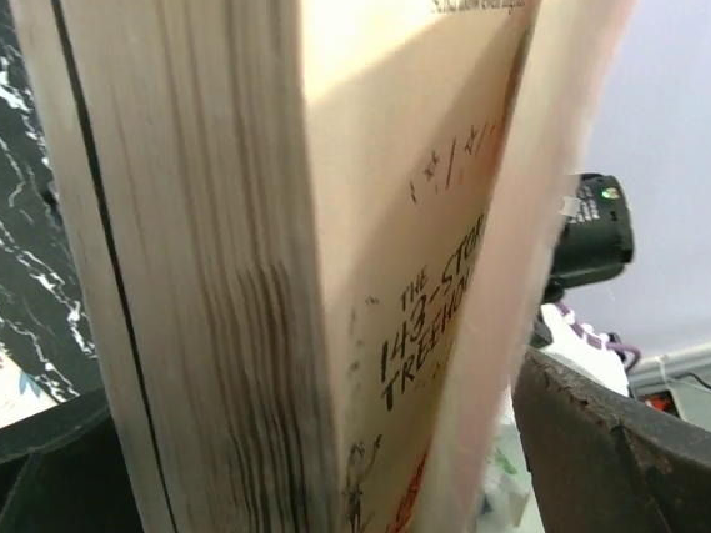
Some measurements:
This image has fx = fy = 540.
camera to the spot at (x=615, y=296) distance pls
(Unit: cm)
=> 76.5 centimeters
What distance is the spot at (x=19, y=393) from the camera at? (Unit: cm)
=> 41.9 centimeters
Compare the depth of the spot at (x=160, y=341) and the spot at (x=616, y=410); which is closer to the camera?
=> the spot at (x=160, y=341)
